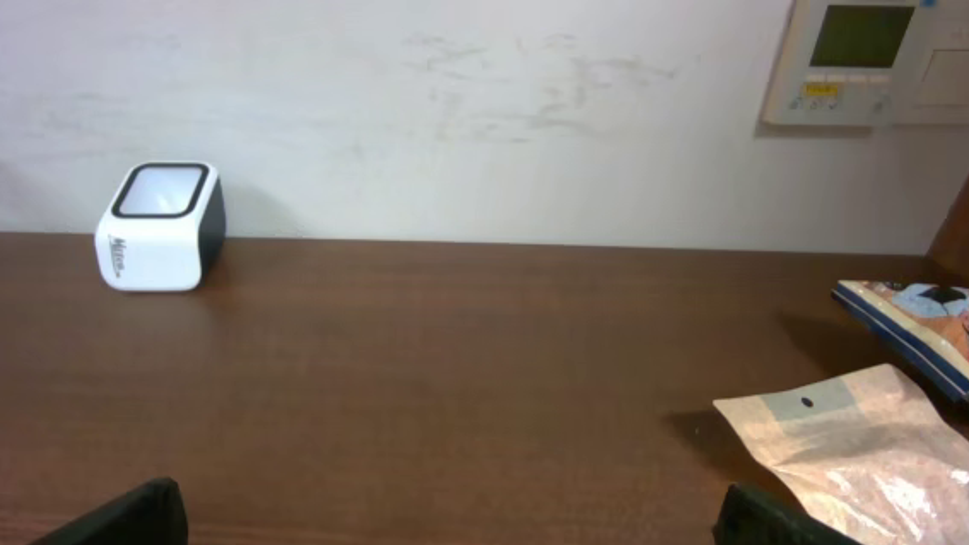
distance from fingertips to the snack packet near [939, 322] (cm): 42.1
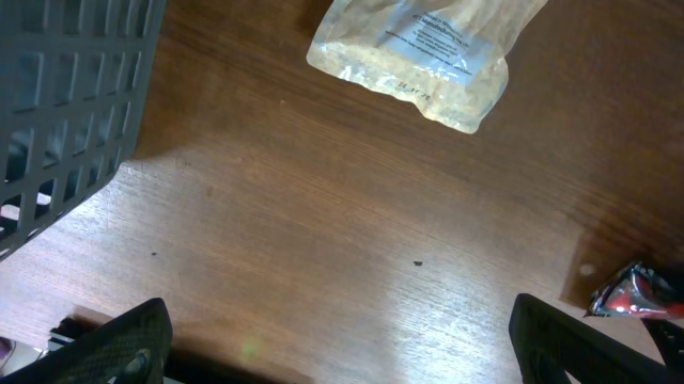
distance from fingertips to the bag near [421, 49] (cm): 20.0
